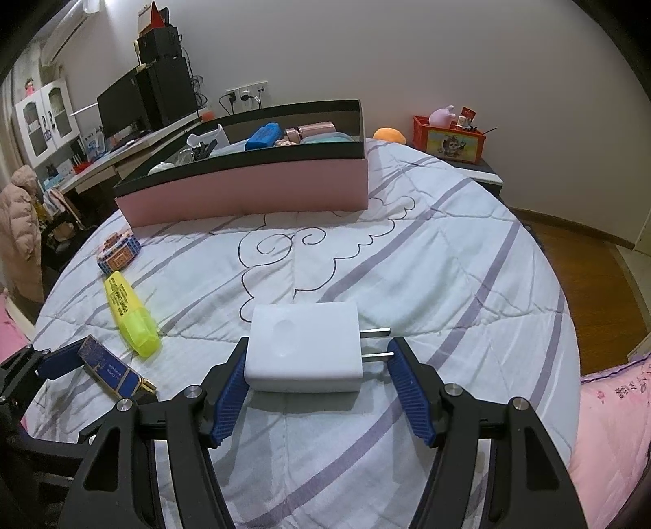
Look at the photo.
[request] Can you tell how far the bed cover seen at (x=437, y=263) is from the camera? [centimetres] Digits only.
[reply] 14.5
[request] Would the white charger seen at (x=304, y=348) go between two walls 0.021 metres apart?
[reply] No.
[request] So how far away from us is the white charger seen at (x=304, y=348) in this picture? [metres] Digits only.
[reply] 0.102
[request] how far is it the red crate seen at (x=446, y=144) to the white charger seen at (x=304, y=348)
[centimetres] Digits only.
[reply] 115.4
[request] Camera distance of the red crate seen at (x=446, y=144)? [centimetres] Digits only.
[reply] 89.2
